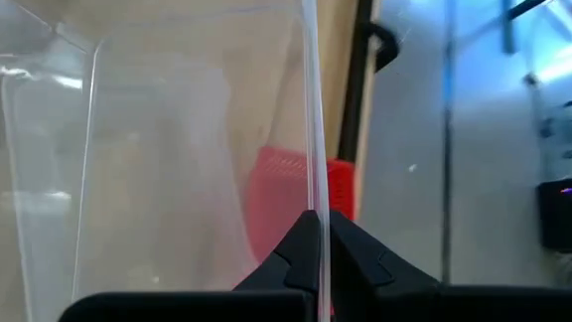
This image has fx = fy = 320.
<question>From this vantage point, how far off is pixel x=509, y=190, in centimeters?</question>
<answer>214.9 cm</answer>
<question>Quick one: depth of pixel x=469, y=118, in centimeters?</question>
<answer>210.8 cm</answer>
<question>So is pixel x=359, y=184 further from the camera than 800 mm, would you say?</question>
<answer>no</answer>
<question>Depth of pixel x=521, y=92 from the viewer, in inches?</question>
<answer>100.4 in</answer>
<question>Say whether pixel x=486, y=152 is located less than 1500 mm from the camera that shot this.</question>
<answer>no</answer>
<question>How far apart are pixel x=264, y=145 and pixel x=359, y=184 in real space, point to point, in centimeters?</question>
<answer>14.2 cm</answer>
